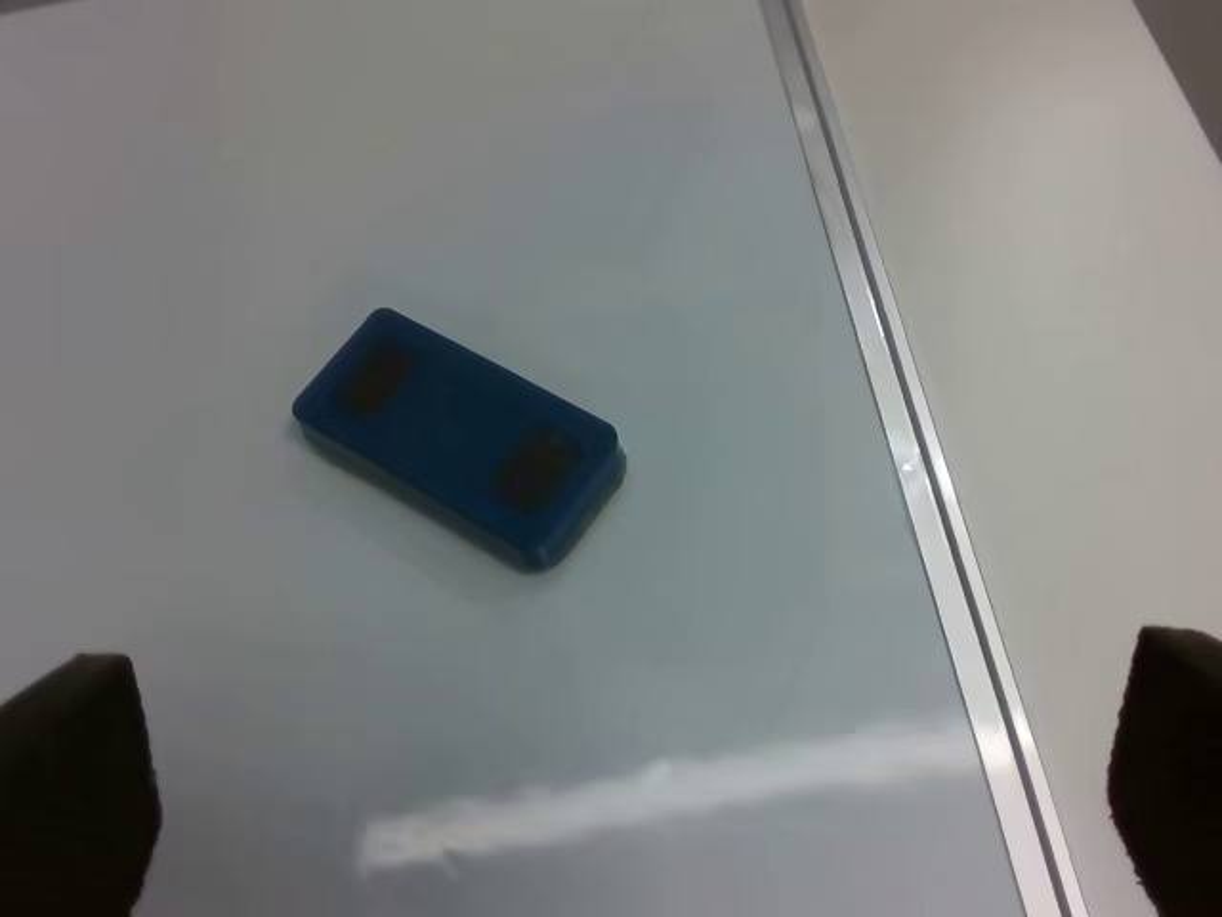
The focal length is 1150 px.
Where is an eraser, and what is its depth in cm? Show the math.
Location: (459, 434)
Edge pixels: (332, 359), (597, 515)
Span in the image = √((597 − 332)² + (515 − 359)²) = 308 px
Physical span ≈ 11.3 cm
Distance = focal length × physical span / span in the image = 1150 × 11.3 / 308 = 42.2 cm
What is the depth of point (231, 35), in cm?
54.6
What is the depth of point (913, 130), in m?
0.470
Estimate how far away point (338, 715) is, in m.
0.377
